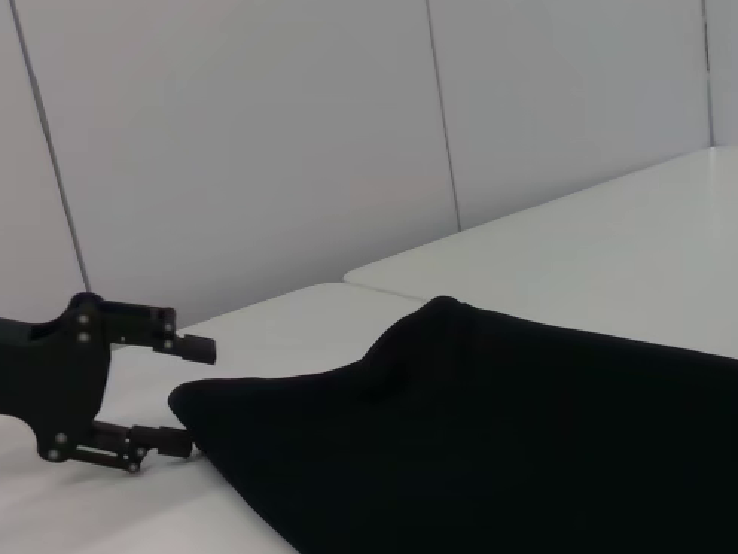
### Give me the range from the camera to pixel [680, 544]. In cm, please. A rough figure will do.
36cm

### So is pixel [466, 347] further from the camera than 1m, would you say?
no

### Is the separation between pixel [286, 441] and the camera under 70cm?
yes

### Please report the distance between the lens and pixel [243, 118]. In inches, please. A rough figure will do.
34in

